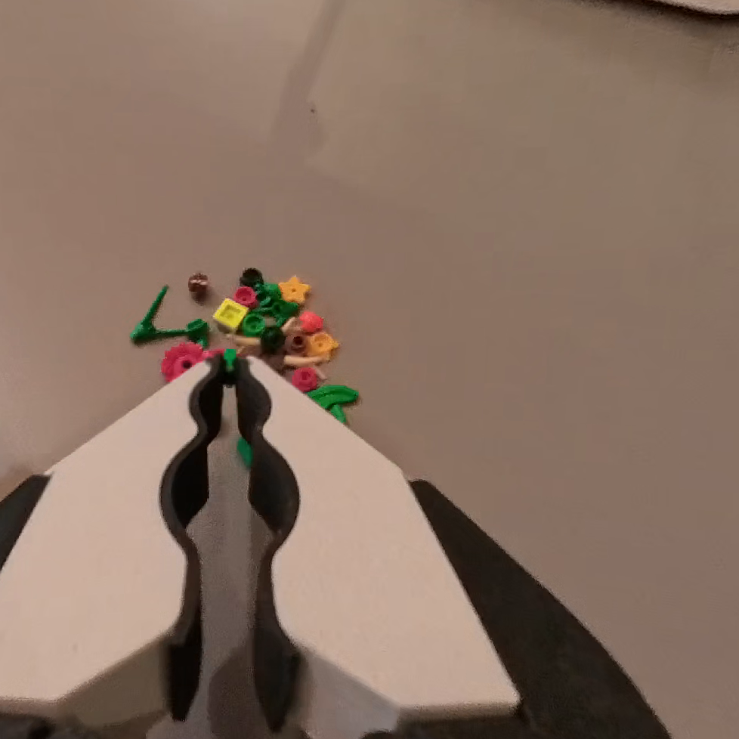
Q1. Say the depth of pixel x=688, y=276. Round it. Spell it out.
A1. nine inches

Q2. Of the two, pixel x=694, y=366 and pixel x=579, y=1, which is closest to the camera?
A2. pixel x=694, y=366

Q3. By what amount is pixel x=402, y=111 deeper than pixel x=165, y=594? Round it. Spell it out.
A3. seven inches

